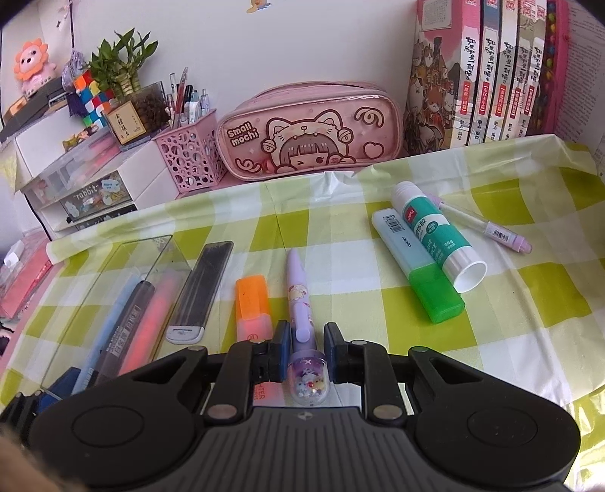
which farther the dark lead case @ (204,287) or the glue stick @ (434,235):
The dark lead case
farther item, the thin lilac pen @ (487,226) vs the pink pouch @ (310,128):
The pink pouch
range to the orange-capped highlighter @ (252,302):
19.4 cm
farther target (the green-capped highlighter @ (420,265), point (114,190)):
Point (114,190)
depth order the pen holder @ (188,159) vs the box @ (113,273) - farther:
The pen holder
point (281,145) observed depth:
31.9 cm
